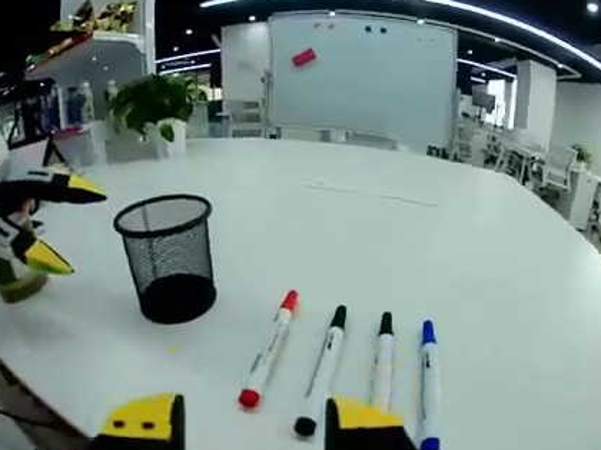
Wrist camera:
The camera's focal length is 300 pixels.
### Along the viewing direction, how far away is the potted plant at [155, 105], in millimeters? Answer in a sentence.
The camera sees the potted plant at [155, 105] at a depth of 857 mm.

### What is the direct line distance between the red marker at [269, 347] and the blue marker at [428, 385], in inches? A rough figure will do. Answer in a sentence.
The blue marker at [428, 385] lies at a distance from the red marker at [269, 347] of about 5 in.

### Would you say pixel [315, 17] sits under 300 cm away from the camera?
yes

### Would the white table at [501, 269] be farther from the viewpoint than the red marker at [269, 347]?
yes

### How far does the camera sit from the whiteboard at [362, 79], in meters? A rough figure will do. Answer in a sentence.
The range from the camera to the whiteboard at [362, 79] is 1.27 m.

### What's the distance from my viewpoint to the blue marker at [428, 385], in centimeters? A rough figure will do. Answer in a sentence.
The blue marker at [428, 385] is at a depth of 19 cm.

